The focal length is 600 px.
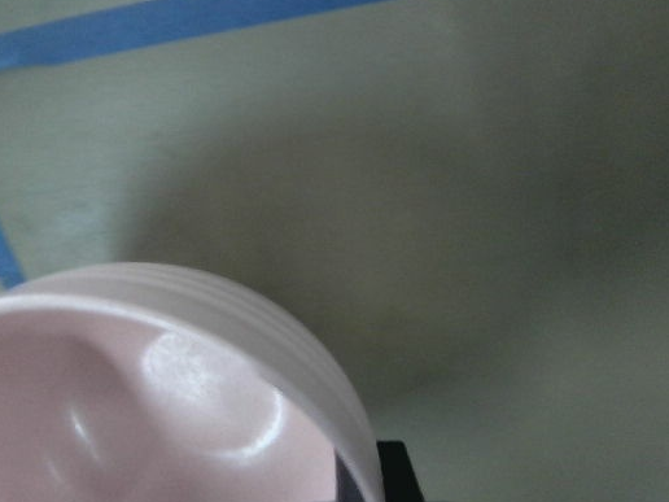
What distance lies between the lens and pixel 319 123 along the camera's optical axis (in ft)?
0.493

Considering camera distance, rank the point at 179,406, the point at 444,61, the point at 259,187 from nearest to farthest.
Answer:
the point at 444,61
the point at 259,187
the point at 179,406

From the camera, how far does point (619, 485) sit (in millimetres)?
186

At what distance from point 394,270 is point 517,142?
46 mm

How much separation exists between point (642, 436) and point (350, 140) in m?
0.121

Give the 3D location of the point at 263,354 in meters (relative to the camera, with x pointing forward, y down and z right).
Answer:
(0.115, 0.020, -0.014)

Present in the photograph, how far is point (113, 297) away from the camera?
117mm

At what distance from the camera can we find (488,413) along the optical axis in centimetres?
18.1

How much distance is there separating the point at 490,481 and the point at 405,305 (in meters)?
0.071

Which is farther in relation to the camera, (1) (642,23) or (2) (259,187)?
(2) (259,187)

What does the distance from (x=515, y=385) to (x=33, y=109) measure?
0.509 feet

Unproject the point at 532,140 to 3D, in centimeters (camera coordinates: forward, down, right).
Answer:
(14.3, -2.6, 4.7)

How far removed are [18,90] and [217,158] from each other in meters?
0.056

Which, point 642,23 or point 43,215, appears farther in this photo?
point 43,215

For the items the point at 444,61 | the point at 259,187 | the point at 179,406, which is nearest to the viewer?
the point at 444,61

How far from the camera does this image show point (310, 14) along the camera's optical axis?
139mm

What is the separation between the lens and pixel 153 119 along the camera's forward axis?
15.7 cm

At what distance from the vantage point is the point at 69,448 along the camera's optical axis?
0.171 m

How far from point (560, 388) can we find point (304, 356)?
0.086 m

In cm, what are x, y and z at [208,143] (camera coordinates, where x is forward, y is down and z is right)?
(15.8, -2.8, -3.3)

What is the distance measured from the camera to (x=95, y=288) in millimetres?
121

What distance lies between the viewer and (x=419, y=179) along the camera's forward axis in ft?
0.499

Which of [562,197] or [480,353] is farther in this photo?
[480,353]
